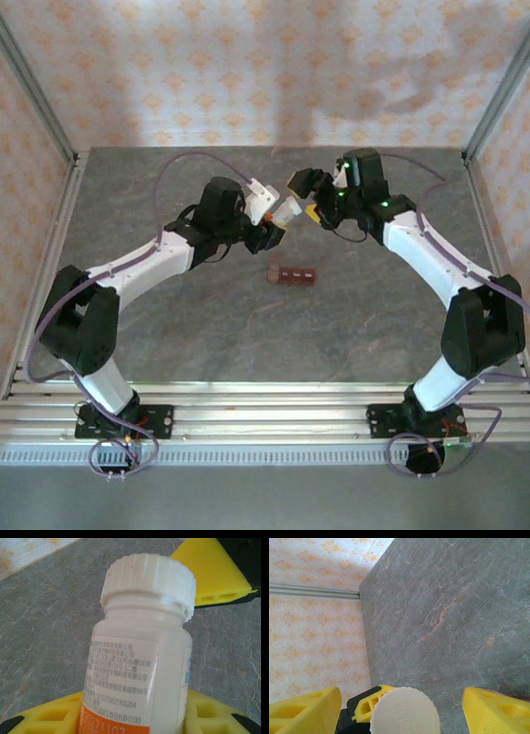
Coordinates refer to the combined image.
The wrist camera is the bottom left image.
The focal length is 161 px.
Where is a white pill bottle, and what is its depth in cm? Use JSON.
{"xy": [142, 644], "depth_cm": 5.3}
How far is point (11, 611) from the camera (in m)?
0.33
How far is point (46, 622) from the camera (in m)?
0.32
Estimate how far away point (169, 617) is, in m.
0.06
